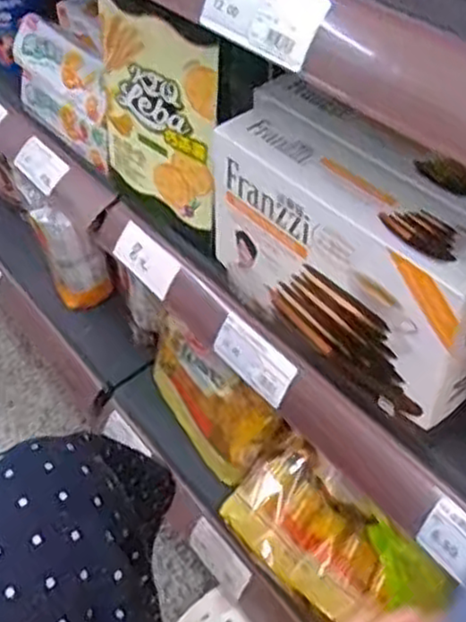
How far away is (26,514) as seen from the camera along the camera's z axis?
0.386 meters

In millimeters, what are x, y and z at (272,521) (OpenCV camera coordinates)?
(35, 187, 691)

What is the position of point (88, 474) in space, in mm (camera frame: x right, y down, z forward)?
(-81, 89, 418)

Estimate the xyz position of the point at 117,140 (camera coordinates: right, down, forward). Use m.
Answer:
(-0.104, -0.153, 0.624)

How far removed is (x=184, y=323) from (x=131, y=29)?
326 millimetres

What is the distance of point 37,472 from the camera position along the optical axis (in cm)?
40.4

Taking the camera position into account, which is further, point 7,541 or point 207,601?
point 207,601

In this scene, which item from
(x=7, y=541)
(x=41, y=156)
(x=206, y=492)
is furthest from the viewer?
(x=206, y=492)

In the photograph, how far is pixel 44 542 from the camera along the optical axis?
0.379 metres

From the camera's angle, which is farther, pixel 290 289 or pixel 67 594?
pixel 290 289

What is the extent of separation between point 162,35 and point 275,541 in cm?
45.0

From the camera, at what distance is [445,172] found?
461 mm

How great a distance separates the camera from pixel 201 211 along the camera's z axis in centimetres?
58.7

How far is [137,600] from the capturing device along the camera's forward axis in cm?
40.7

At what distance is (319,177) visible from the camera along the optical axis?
457 mm

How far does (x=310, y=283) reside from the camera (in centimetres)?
50.0

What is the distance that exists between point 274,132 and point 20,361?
2.247ft

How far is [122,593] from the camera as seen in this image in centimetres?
40.0

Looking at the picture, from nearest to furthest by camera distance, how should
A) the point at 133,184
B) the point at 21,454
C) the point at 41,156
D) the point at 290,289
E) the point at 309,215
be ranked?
the point at 21,454 → the point at 309,215 → the point at 290,289 → the point at 133,184 → the point at 41,156

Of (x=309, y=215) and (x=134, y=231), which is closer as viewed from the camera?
(x=309, y=215)

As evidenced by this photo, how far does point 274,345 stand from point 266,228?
105 mm

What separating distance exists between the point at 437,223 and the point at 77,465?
252 millimetres

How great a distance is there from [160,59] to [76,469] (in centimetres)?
29.7
